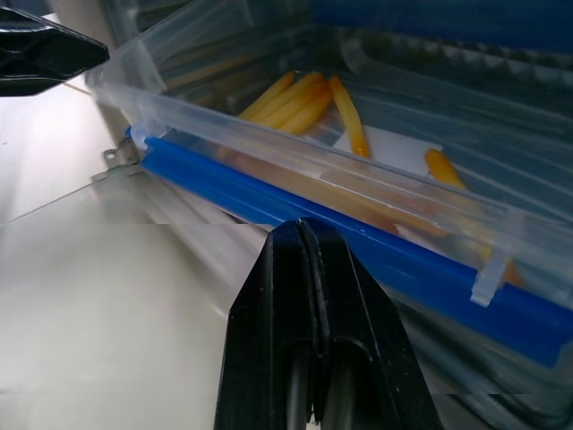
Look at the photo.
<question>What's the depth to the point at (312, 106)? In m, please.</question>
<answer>Along the camera's viewing axis, the point at (312, 106) is 0.222 meters out.</answer>
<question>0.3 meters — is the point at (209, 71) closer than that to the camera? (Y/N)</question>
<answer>Y</answer>
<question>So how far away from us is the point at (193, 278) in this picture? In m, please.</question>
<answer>As far as I can tell, the point at (193, 278) is 0.199 meters from the camera.</answer>
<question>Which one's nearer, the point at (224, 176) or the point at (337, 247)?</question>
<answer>In this photo, of the point at (224, 176) and the point at (337, 247), the one closer to the camera is the point at (337, 247).</answer>
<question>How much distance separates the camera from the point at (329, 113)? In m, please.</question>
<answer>The depth of the point at (329, 113) is 0.221 meters.</answer>
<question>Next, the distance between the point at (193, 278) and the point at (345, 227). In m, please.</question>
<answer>The distance from the point at (193, 278) to the point at (345, 227) is 0.118 meters.</answer>
